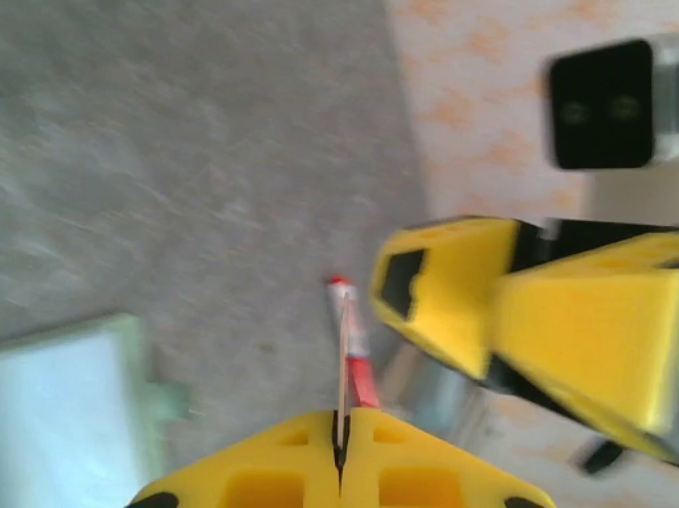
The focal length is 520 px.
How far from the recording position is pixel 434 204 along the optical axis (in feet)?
2.28

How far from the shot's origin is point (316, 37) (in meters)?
0.48

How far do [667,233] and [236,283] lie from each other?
0.876 feet

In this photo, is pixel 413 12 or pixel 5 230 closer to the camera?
pixel 5 230

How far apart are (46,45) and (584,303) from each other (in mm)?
274

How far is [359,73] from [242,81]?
0.20m

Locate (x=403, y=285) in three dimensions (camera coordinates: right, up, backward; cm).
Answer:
(2.0, -1.0, -16.2)

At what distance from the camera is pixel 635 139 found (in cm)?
16.9

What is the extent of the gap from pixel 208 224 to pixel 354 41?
0.30 m

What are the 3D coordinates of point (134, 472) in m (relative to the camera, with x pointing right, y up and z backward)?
(-0.106, -0.113, -0.268)

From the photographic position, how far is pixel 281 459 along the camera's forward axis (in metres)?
0.07

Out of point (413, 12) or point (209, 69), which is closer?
point (209, 69)

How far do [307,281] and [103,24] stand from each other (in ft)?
0.76

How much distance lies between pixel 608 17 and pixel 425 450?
0.63m

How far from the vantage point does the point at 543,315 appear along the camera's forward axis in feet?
0.36

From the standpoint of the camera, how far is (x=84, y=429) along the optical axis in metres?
0.25

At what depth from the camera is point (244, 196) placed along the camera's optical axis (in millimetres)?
372

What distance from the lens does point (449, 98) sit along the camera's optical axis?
658 millimetres

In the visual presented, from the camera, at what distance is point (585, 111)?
18.1 cm

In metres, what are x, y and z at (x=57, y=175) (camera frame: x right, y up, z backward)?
(-0.141, 0.039, -0.256)

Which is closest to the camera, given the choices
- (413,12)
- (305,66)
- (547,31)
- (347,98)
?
(305,66)

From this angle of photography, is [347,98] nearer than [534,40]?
Yes

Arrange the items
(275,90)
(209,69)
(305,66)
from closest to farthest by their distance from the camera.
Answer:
(209,69) → (275,90) → (305,66)
